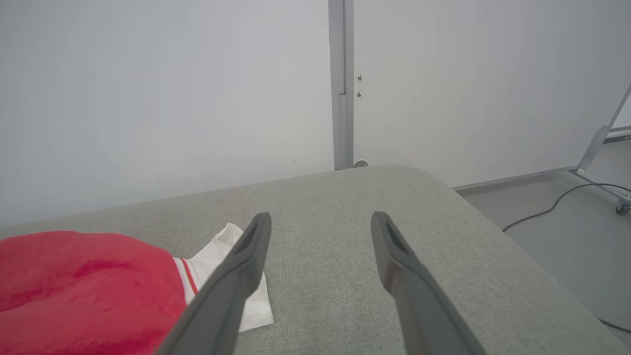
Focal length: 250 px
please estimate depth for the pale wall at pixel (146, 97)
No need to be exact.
Maybe 46 centimeters.

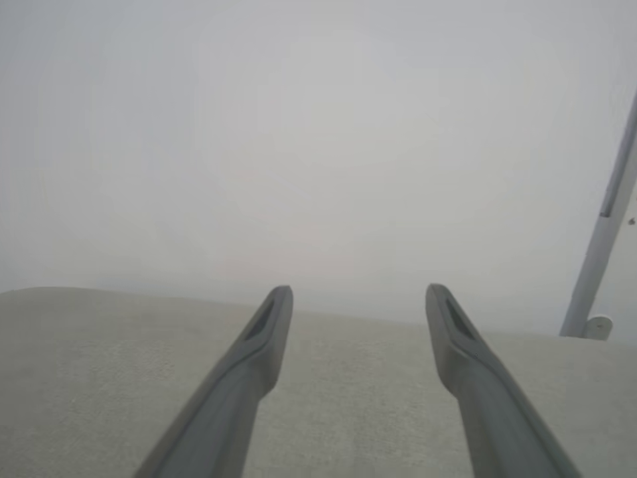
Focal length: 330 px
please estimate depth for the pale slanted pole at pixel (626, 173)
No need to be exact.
Maybe 40 centimeters.

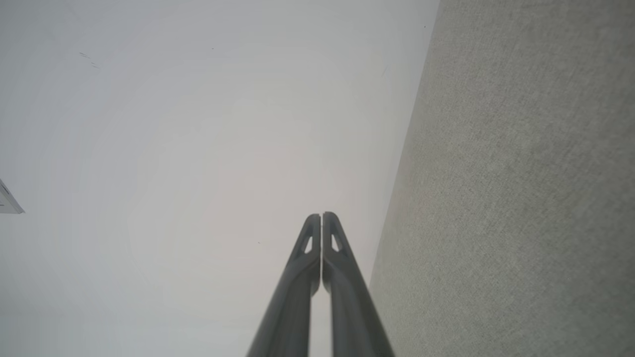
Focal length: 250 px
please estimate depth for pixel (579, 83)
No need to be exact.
Maybe 12 centimeters.

